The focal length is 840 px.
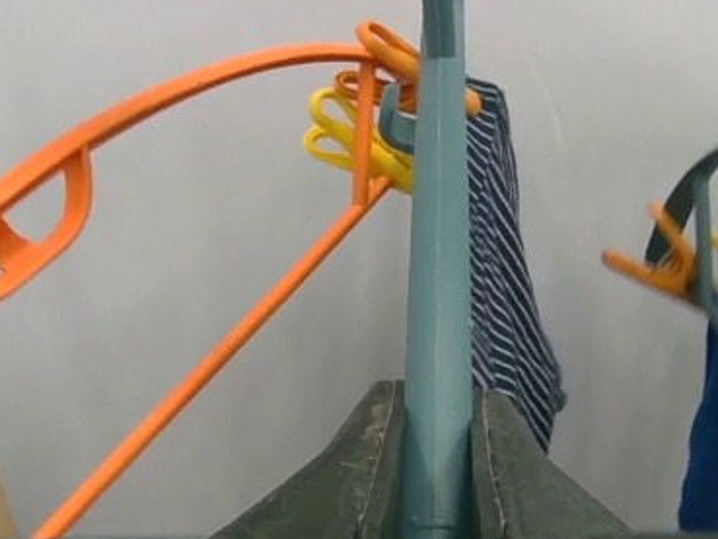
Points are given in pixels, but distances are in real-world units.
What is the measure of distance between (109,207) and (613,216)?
0.299 metres

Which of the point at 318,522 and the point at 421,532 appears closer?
the point at 318,522

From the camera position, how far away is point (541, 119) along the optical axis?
48.5 cm

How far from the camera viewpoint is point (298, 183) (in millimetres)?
497

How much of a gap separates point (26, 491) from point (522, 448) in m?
0.528

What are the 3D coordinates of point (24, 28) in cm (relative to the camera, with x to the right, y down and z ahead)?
(-17.2, -12.5, 46.0)

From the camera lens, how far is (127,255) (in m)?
0.509

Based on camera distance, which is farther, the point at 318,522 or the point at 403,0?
the point at 403,0

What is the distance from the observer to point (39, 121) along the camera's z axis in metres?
0.478

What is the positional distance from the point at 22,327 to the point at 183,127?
0.525 feet

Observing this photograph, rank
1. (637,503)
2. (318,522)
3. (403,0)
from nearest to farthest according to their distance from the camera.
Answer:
(318,522), (403,0), (637,503)

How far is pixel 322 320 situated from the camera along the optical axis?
1.734 feet

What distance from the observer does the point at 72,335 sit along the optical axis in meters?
0.526

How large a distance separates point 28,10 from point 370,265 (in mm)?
229

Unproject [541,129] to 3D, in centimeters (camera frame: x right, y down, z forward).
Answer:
(10.8, -8.1, 48.7)

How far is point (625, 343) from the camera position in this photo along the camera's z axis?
1.776ft

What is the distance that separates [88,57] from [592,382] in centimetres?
36.3

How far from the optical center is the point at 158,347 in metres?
0.530

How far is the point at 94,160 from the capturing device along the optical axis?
486mm

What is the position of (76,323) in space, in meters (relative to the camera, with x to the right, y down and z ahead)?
(-0.167, 0.033, 0.523)

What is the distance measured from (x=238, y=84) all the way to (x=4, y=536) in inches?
10.73

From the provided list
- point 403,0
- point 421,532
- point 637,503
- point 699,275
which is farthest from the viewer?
point 637,503

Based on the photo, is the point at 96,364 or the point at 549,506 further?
the point at 96,364
